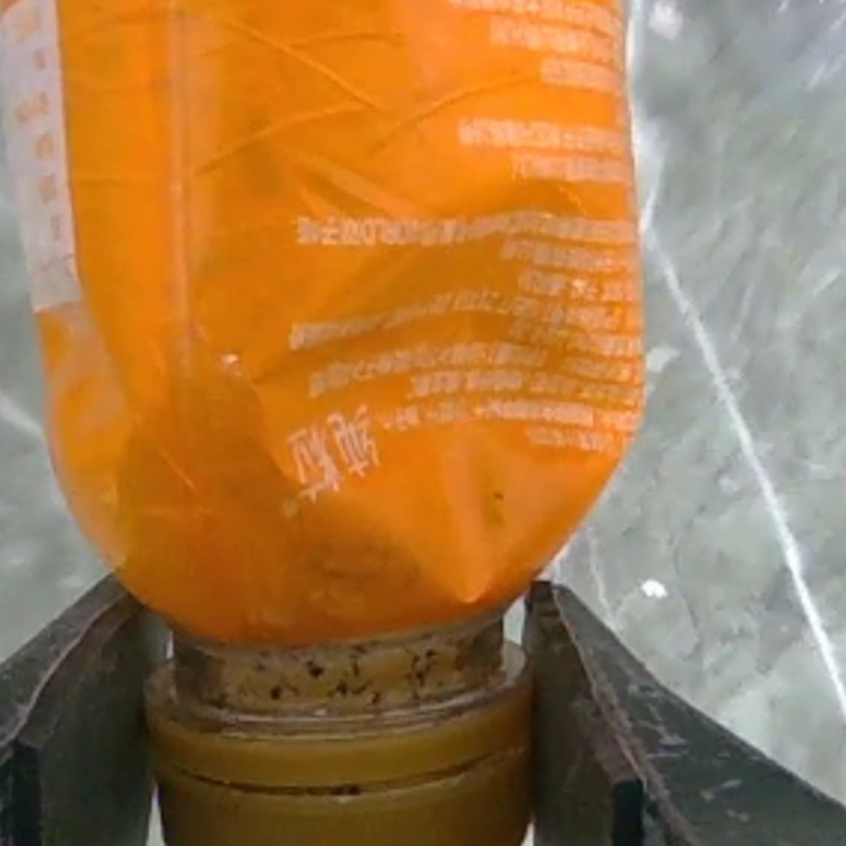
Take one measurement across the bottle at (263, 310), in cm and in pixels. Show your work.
Actual size ≈ 5.5 cm
Edge pixels: (39, 331), (639, 277)
Apparent size = √((639 - 39)² + (331 - 277)²) = 602 px
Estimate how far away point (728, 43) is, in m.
0.318
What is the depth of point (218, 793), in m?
0.117
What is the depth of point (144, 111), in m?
0.101
